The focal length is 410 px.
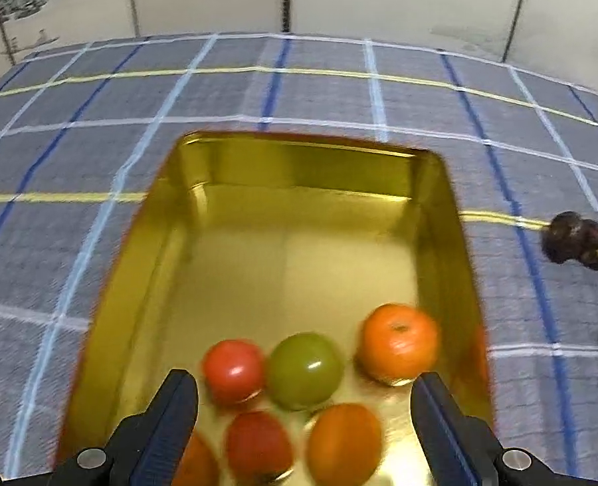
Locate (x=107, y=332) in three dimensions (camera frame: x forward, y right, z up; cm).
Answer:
(17.6, -9.2, -4.2)

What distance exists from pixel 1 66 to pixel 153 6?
2.106ft

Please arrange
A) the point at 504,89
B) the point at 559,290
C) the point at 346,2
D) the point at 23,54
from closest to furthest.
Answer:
the point at 559,290
the point at 504,89
the point at 346,2
the point at 23,54

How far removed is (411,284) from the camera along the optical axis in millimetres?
243

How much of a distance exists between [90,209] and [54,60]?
1.285 feet

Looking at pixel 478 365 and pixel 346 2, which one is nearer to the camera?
pixel 478 365

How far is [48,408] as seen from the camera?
7.15 inches

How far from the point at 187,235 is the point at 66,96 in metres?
0.303

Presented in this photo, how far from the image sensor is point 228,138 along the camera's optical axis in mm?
262

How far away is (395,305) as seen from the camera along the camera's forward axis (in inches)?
7.80

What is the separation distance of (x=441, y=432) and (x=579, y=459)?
165 millimetres

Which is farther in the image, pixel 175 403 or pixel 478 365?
pixel 478 365

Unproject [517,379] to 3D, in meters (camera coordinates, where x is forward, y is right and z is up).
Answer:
(0.200, 0.125, -0.077)

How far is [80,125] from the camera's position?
1.179 ft

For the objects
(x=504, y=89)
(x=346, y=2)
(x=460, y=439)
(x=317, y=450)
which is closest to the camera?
(x=460, y=439)

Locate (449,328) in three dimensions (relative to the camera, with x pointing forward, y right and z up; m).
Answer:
(0.210, 0.083, -0.046)

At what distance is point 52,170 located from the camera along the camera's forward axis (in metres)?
0.314

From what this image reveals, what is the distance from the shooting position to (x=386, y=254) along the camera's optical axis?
25.8cm

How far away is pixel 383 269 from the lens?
9.83 inches

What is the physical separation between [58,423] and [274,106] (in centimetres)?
31.9

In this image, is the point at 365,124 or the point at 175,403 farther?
the point at 365,124

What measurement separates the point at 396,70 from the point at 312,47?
112mm

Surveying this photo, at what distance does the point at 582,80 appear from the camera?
730 millimetres
